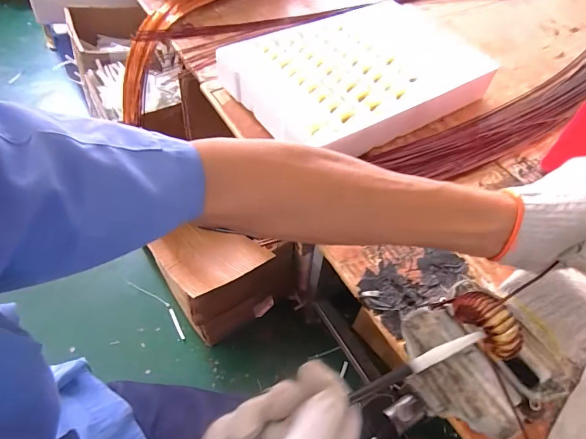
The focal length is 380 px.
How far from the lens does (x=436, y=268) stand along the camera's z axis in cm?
49.5

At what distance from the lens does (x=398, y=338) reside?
43.6 centimetres

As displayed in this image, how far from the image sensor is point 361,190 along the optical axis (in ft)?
0.995

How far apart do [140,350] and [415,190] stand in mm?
1091

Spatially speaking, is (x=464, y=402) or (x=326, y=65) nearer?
(x=464, y=402)

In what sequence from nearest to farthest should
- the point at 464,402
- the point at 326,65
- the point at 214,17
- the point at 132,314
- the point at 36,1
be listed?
the point at 464,402 < the point at 326,65 < the point at 214,17 < the point at 132,314 < the point at 36,1

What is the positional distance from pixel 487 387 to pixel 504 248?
0.348 ft

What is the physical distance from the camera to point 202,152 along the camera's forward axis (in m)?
0.295

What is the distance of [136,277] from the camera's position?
4.276 feet

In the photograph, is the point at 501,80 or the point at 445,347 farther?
the point at 501,80

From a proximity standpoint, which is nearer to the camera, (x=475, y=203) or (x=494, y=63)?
(x=475, y=203)

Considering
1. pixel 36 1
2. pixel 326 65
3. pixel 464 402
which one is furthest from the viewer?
pixel 36 1

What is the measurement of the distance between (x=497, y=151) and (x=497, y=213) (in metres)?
0.388

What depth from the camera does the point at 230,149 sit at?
11.69 inches

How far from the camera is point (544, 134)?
2.149 feet

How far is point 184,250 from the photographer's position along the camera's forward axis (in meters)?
0.981

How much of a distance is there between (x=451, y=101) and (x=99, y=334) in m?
1.148

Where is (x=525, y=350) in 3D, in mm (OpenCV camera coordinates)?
(182, 103, 302)

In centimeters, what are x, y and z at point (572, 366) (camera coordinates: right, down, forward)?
(30.5, 16.0, 42.0)

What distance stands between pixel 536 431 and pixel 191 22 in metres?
0.926

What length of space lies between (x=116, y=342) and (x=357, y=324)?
0.739m

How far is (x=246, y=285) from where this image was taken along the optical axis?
1.025 meters

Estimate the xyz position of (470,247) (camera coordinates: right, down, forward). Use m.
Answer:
(0.144, 0.023, 0.311)
